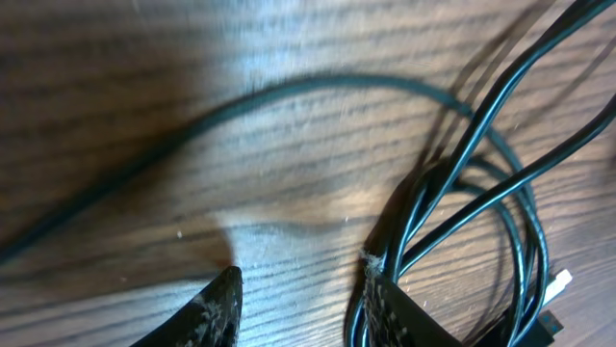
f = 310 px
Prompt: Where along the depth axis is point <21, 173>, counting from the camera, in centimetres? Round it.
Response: approximately 7 centimetres

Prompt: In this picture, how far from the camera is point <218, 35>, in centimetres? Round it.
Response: approximately 8 centimetres

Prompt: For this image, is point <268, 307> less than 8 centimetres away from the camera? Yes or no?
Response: no

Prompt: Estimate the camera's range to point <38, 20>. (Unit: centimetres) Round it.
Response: approximately 6 centimetres

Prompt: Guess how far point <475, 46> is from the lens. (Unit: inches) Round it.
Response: approximately 4 inches

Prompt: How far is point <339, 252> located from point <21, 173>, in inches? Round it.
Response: approximately 4 inches

